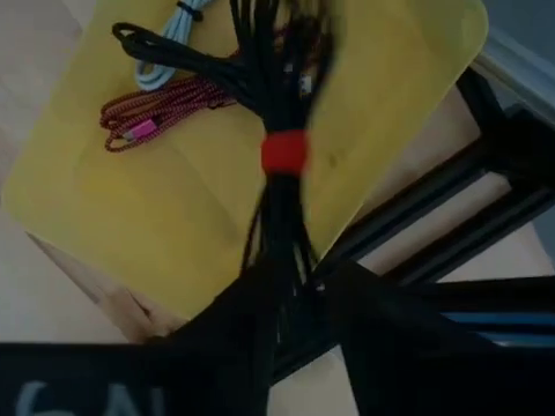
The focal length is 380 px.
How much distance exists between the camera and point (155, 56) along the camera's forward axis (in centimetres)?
23.5

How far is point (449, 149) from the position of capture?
11.71 inches

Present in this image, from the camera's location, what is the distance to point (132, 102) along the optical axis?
0.266 metres

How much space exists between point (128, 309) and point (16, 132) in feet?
0.534

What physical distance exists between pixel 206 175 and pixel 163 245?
2.70 inches

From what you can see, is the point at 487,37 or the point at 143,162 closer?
the point at 487,37

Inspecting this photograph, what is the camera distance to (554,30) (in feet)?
0.918

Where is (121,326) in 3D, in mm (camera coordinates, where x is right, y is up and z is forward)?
(-134, -102, 320)

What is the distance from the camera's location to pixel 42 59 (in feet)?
0.866

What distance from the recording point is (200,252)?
30.8 cm

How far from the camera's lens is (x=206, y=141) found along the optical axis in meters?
0.287

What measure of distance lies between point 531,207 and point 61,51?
0.378 m

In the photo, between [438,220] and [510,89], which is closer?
[510,89]

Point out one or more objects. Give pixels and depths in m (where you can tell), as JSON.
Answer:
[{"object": "magenta cable", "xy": [164, 110]}, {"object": "red tie", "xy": [283, 153]}, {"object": "yellow tray", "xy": [390, 94], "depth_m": 0.286}]

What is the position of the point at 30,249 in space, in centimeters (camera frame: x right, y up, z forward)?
(-19.9, -3.3, 29.8)

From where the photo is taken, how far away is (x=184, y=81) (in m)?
0.265

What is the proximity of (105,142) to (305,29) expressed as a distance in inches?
6.56

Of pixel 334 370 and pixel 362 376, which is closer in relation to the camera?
pixel 362 376
